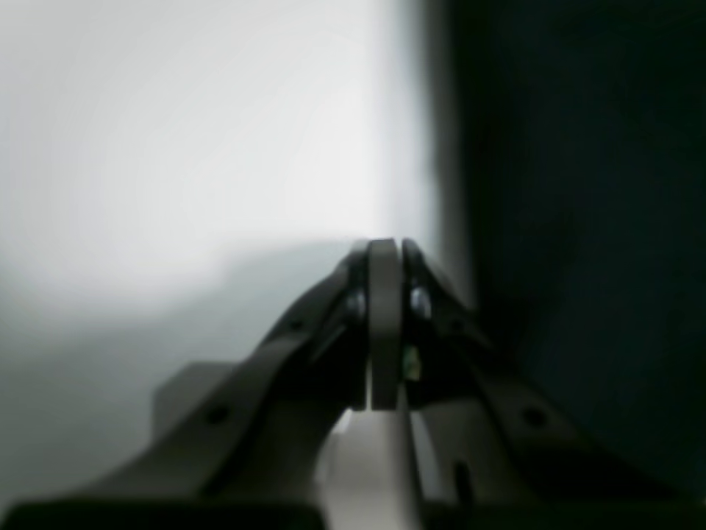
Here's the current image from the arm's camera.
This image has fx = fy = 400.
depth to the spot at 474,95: 12.9 cm
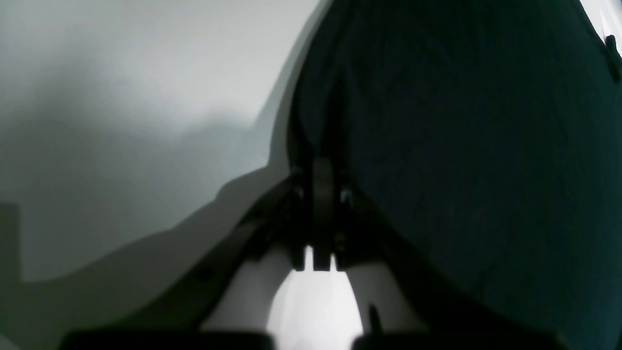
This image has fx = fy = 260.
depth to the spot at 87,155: 8.7 cm
